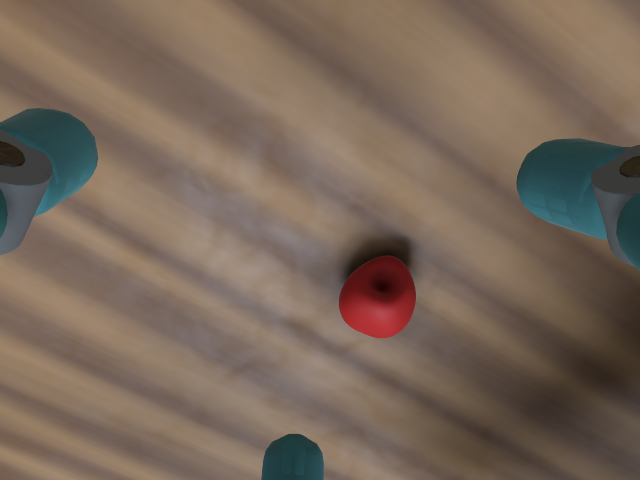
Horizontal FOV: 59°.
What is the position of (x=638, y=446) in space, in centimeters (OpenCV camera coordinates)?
(23.5, 15.2, 41.4)

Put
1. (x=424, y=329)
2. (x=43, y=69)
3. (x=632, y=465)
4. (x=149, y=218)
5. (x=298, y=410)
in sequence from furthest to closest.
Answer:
(x=632, y=465), (x=298, y=410), (x=424, y=329), (x=149, y=218), (x=43, y=69)

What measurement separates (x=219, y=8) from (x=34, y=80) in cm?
10.2

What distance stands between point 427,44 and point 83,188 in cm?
20.0

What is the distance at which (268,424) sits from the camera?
1.324 ft

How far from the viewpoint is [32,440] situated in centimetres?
41.1

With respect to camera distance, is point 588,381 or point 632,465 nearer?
point 588,381

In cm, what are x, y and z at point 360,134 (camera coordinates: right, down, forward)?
(2.2, -5.6, 29.8)

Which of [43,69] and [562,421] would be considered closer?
[43,69]

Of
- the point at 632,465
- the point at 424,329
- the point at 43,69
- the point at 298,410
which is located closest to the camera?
the point at 43,69

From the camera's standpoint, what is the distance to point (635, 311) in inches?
13.96

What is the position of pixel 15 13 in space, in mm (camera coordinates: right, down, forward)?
(-146, -109, 269)

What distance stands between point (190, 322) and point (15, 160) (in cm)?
25.5

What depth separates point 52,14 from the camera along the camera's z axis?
0.27 metres

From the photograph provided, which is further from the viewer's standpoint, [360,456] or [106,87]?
[360,456]

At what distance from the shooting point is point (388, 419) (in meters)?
0.40

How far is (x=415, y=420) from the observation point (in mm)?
401

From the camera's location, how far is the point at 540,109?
0.29 m

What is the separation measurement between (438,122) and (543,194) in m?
0.17

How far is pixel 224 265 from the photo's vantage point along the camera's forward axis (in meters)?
0.34

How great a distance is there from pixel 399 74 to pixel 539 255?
0.14 m

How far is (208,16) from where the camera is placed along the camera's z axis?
0.885 feet

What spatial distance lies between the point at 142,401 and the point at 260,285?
13.1 centimetres
